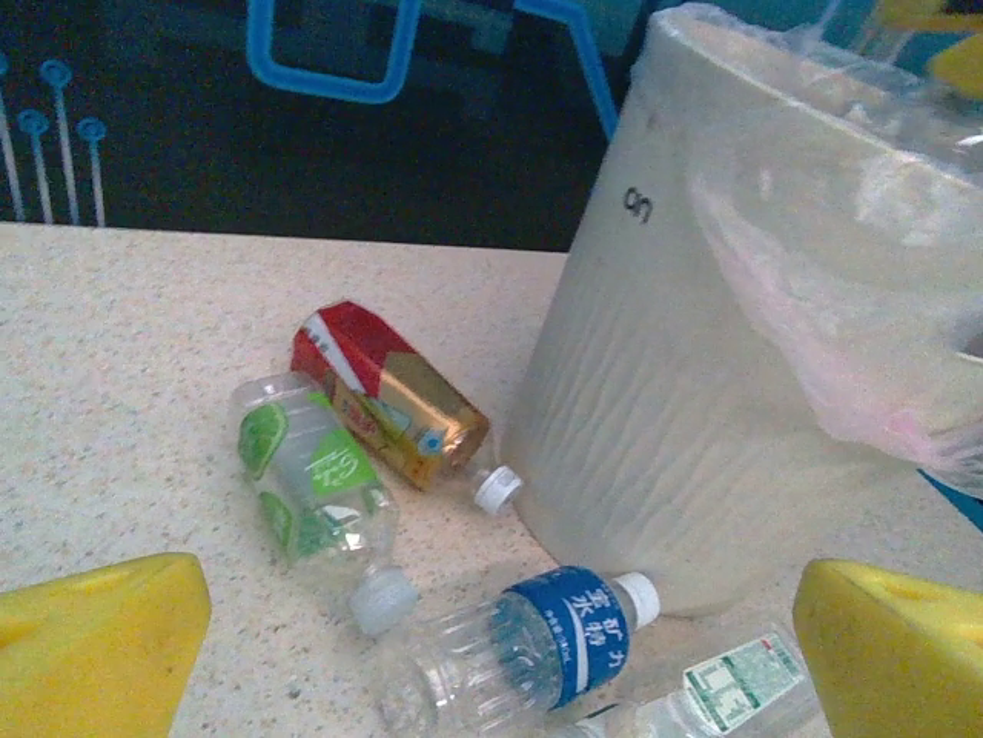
Would the white-label bottle at 722,694 have to shift left in the image to move horizontally toward the blue-label bottle at 530,648?
A. no B. yes
B

If the green-label bottle at 315,485 were removed, would the number of items to the left of the gripper, from the camera's view, go down?
A. yes B. no
A

When the red-and-gold bottle at 386,397 is pulled away from the white-label bottle at 722,694, which side of the red-and-gold bottle at 386,397 goes last, right or left?
A. left B. right
B

Counting everything to the gripper's left as seen by the camera, is the red-and-gold bottle at 386,397 one of the things counted?
A. yes B. no
A

If the blue-label bottle at 530,648 were stacked directly on top of the green-label bottle at 315,485, which way would the blue-label bottle at 530,648 have to shift sideways in the image: right or left?
A. right B. left
B

